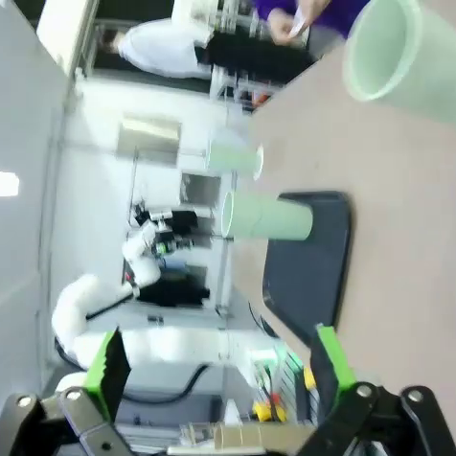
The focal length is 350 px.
[INFO] estimated width of the cup at pixel (249, 216): 7.2cm
[INFO] the cup at pixel (249, 216) observed depth: 59.3cm
